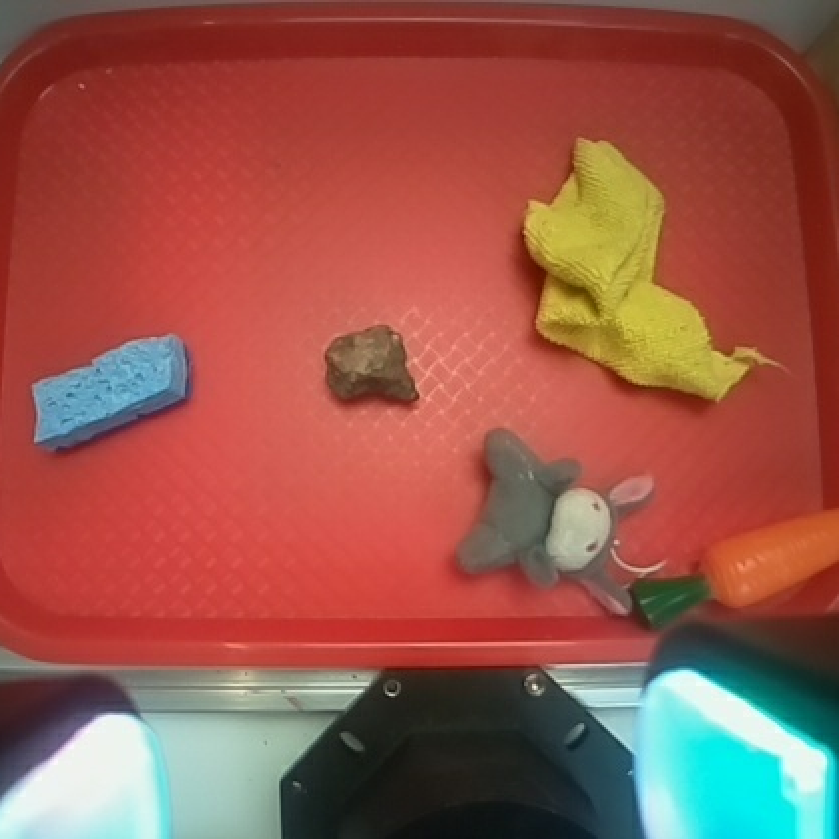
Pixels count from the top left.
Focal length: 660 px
[request] If the gripper ignored the item closer to the image's top edge, which of the brown rock or the grey plush mouse would it pick?
[reply] the grey plush mouse
[request] Name the side of the grey plush mouse where the orange toy carrot isn't, right or left.
[reply] left
[request] Sweeping sideways from the photo's centre, which direction gets you to the edge without ever passing the yellow cloth @ (x=620, y=279), left or right?
[reply] left
[request] For an observer opposite the camera and looking at it, does the orange toy carrot appear to the left of the grey plush mouse?
[reply] yes
